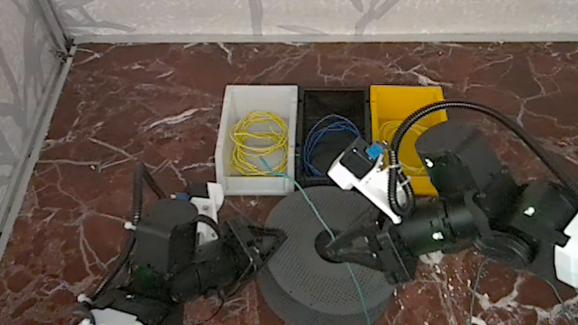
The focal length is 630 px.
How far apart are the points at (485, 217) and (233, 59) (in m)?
0.725
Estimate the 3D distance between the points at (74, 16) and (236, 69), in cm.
34.1
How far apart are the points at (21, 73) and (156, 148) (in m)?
0.304
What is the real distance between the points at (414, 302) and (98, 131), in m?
0.611
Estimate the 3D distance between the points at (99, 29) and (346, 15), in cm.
49.4
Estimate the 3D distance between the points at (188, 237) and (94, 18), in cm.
69.7
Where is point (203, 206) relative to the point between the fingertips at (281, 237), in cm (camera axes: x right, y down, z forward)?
-9.8, -4.9, -4.1
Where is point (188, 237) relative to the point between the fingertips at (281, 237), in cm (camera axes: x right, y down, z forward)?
-8.8, -3.7, -16.7
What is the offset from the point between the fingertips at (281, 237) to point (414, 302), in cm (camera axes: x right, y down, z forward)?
18.9, 10.4, 4.5
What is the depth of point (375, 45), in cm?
123.6
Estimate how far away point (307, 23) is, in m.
1.261
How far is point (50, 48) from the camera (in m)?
1.247
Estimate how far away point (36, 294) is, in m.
0.913
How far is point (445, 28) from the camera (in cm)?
126.9
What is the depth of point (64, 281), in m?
0.929
